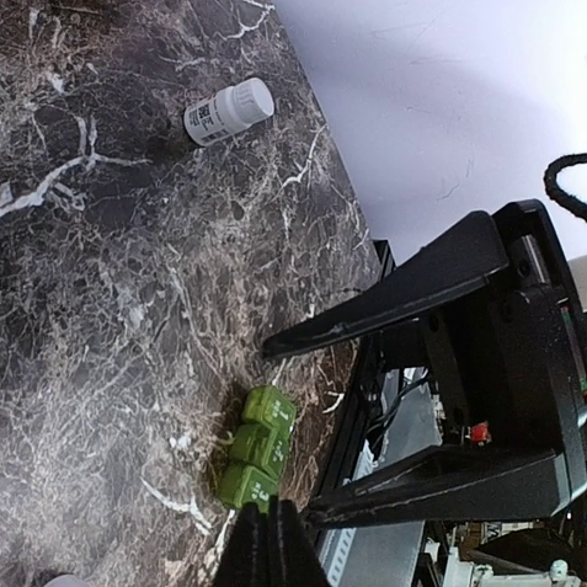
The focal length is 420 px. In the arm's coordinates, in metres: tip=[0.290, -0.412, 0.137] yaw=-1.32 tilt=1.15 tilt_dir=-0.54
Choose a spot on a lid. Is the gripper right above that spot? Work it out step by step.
Lid: at (254, 106)
Going straight down, the gripper lands at: (29, 462)
Offset right in the picture ≈ 0.090 m
Offset up in the picture ≈ 0.214 m
Picture right, in the arm's axes = (cos(yaw), sin(yaw)) = (cos(-1.32), sin(-1.32)) = (0.248, -0.969)
Picture up, in the arm's axes = (-sin(yaw), cos(yaw)) = (0.969, 0.248)
Move = offset right × picture right + offset up × picture up = 0.090 × (0.248, -0.969) + 0.214 × (0.969, 0.248) = (0.230, -0.034) m
Goal = tip + move = (0.290, -0.412) + (0.230, -0.034) = (0.520, -0.446) m
Distance to move = √(0.230² + (-0.034)²) = 0.232 m
Lined up (within 0.02 m)? 0.232 ≥ 0.02, so no
